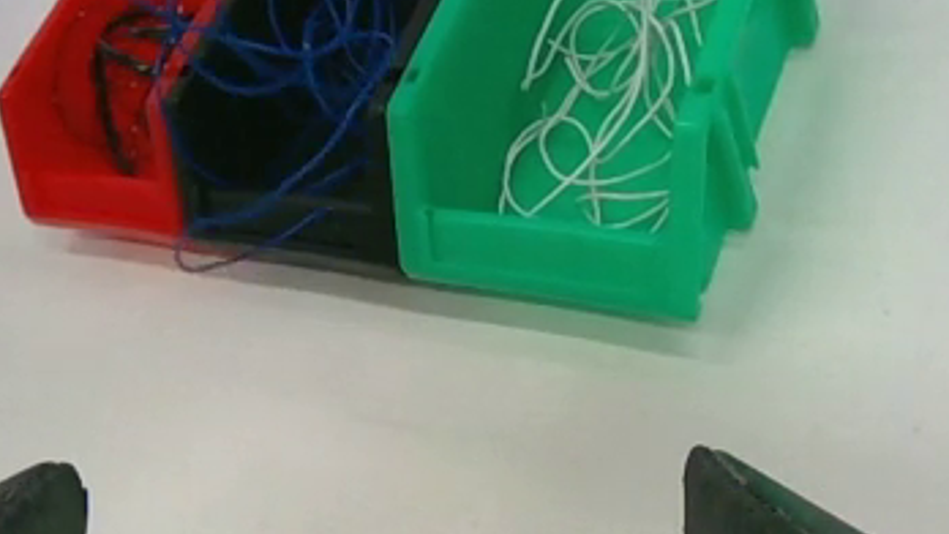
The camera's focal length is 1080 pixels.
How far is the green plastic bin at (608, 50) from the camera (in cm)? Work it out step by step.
Physical span ≈ 13.3 cm
Edges: (431, 22), (778, 77)
Apparent span = √((778 - 431)² + (77 - 22)²) = 351 px
Distance from the camera = focal length × physical span / apparent span = 1080 × 13.3 / 351 = 40.9 cm
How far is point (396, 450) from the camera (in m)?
0.416
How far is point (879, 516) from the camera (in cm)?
32.7
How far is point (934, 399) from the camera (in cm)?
33.8
